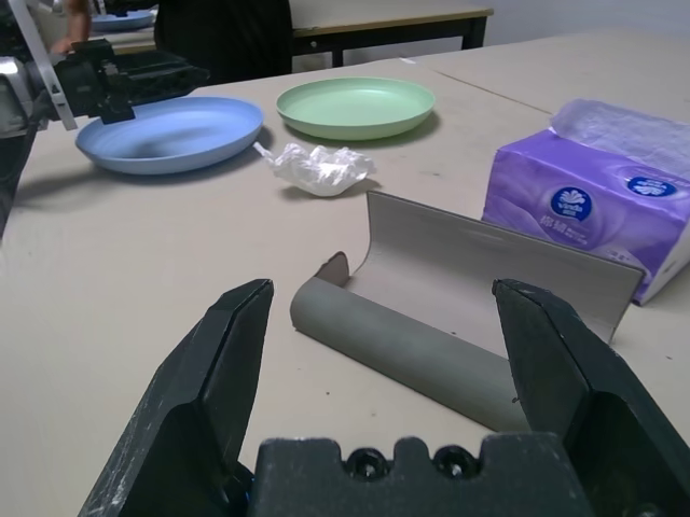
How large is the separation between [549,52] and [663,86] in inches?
10.61

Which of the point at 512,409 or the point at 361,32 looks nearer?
the point at 512,409

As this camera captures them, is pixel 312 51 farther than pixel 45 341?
Yes

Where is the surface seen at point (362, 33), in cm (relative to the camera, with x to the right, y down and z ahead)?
(6.6, -62.9, 118.3)

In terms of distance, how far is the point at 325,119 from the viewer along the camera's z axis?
514mm

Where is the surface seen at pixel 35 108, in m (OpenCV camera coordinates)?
(-0.263, -0.130, 0.365)

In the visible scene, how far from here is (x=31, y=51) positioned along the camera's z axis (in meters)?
0.35

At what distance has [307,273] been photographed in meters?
0.28

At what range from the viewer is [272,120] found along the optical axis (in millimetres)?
527

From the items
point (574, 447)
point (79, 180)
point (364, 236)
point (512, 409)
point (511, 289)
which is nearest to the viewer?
point (574, 447)

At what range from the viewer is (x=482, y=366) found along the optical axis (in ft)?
0.61

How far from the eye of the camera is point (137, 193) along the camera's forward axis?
1.236ft

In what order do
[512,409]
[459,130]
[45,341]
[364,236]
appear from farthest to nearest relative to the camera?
1. [459,130]
2. [364,236]
3. [45,341]
4. [512,409]

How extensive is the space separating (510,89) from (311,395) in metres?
0.59

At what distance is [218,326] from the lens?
0.313 feet

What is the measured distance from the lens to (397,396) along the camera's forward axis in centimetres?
20.4

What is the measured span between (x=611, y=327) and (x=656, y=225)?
61 millimetres

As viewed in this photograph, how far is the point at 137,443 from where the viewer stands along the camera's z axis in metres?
0.07

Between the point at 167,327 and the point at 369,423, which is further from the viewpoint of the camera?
the point at 167,327

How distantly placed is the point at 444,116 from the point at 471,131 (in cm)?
5.4

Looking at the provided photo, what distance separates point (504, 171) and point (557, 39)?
34.14 inches

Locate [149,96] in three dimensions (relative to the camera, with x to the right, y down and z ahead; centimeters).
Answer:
(-17.7, -15.2, 39.5)

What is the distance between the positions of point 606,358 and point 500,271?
0.17m
